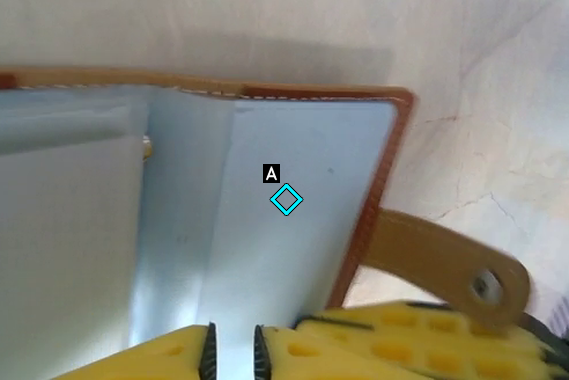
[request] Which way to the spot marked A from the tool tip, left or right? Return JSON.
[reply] {"estimate": "right"}
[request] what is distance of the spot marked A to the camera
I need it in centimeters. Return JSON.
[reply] {"estimate_cm": 10.5}
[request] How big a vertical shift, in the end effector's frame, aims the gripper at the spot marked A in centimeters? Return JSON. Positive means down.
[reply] {"down_cm": -2.2}
